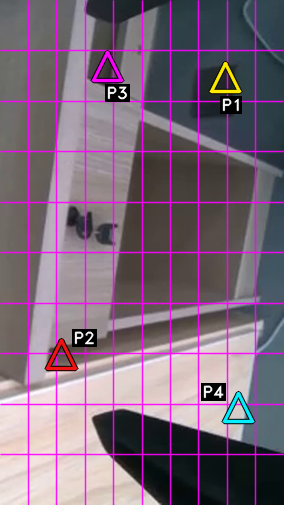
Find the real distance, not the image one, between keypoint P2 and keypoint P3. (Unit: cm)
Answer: about 33.7cm
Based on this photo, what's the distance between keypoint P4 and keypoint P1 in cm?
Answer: about 72.0cm
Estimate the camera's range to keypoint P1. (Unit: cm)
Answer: about 112.4cm
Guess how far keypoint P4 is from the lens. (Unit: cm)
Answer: about 98.4cm
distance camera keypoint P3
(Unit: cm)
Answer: about 55.6cm
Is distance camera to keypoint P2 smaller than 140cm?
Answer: yes
